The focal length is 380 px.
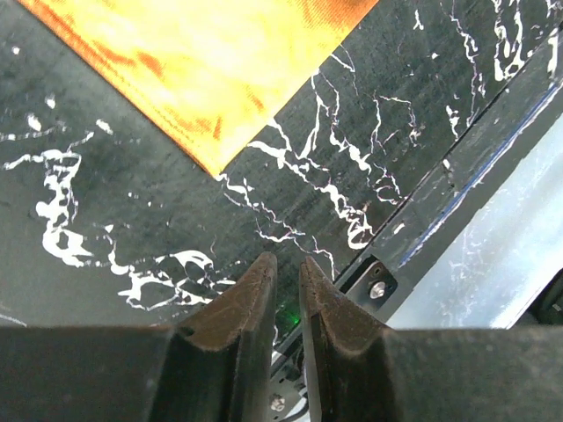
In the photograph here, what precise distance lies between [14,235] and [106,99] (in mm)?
80

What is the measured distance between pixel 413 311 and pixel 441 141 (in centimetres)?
22.7

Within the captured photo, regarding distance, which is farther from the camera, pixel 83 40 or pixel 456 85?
pixel 456 85

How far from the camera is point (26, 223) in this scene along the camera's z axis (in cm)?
18.8

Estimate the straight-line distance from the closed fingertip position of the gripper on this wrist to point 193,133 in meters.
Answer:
0.101

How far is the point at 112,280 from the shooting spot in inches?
8.91

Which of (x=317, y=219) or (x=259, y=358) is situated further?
(x=317, y=219)

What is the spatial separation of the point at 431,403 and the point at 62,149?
0.645 ft

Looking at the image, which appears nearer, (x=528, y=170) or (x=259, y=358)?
(x=259, y=358)

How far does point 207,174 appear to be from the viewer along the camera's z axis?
0.753 feet

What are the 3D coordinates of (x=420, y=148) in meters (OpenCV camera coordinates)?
(0.122, -0.055, 0.330)

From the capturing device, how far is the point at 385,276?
0.394 meters

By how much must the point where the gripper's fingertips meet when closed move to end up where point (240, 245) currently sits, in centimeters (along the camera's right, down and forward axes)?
(-3.0, 0.5, 11.9)

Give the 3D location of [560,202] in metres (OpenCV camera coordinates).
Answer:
(0.447, -0.013, 0.590)

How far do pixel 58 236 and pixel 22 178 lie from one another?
0.117ft

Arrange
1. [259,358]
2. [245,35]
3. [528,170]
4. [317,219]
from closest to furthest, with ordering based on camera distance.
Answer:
[259,358]
[245,35]
[317,219]
[528,170]

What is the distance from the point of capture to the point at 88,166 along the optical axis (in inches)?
7.55

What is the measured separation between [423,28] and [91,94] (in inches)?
8.88

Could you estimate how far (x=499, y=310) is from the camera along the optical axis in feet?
2.192

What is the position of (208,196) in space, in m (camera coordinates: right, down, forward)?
(-0.045, -0.009, 0.236)

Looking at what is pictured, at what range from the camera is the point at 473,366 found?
0.031 m

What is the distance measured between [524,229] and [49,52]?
24.16 inches

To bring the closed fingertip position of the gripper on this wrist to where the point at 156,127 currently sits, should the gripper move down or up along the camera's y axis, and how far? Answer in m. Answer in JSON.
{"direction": "up", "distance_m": 0.063}

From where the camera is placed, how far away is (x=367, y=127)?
0.284m

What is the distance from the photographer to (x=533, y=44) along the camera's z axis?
35.5 centimetres

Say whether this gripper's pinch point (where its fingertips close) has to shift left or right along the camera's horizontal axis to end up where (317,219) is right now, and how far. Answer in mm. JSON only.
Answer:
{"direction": "right", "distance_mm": 26}

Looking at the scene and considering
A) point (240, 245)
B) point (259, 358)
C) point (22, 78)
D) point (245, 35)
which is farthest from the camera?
point (240, 245)
